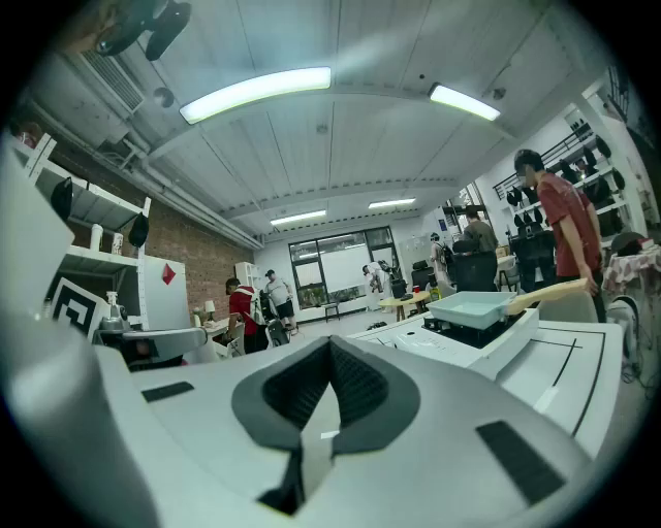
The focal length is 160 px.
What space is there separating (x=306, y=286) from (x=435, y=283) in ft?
12.95

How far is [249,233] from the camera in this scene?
3963mm

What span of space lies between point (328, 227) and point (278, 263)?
1801mm

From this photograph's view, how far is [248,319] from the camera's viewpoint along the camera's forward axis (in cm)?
161.9

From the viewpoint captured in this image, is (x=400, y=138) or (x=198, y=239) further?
(x=198, y=239)

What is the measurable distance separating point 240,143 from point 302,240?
10.143ft

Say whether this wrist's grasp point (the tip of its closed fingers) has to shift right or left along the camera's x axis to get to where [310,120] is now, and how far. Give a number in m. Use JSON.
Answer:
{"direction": "left", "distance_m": 0.210}

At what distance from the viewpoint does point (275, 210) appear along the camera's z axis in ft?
10.66

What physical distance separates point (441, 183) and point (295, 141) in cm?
336.5

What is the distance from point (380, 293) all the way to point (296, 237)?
2794mm

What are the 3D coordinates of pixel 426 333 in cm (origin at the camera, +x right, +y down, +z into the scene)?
(25.0, 18.9, 34.5)

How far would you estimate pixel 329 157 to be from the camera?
2.06 metres

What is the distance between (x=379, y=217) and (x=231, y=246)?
13.630 feet

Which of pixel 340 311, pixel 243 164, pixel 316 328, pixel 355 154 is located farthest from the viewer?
pixel 340 311

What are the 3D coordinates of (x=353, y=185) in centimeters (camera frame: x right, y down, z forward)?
(47.9, -151.2, 289.5)

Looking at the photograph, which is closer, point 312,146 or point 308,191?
point 312,146

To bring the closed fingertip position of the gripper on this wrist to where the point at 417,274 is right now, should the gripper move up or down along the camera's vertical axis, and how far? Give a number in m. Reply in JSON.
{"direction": "down", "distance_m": 0.226}

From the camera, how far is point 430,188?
3.00 metres

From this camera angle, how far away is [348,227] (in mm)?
4554

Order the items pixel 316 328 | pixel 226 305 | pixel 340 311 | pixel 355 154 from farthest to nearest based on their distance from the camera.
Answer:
pixel 340 311, pixel 316 328, pixel 226 305, pixel 355 154

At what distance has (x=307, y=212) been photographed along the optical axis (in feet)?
9.78

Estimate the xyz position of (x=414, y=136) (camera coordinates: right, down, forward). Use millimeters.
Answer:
(1249, -1832, 1756)

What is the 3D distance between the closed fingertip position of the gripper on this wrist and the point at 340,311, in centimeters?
438.1

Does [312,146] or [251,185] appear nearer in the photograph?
[312,146]

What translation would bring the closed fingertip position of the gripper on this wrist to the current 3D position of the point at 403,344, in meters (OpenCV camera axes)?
(0.185, 0.151, 0.223)

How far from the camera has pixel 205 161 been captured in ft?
4.89

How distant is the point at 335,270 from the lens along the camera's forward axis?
4.45 metres
